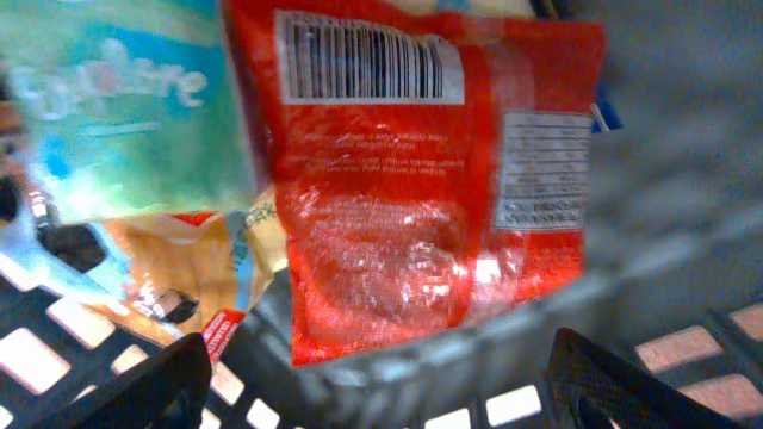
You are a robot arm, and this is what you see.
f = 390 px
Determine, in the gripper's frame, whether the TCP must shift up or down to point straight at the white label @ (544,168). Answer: up
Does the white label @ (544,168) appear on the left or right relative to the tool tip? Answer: right
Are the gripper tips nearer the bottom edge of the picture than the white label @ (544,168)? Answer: yes
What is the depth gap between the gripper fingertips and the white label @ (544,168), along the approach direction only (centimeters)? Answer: 2.8 cm
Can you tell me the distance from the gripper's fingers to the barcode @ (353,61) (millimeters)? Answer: 70 mm
